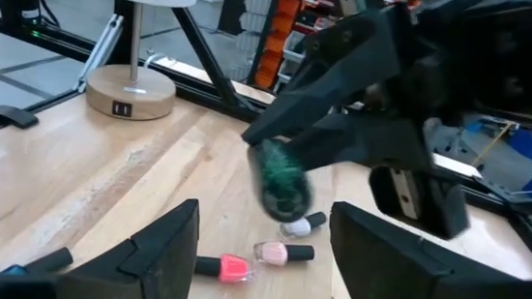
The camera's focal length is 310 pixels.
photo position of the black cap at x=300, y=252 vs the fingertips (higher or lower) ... Lower.
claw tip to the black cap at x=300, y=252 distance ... 23 centimetres.
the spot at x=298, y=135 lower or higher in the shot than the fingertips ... Higher.
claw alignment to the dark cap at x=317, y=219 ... Right: 9 centimetres, then down: 14 centimetres.
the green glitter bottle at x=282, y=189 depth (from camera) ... 11 centimetres.
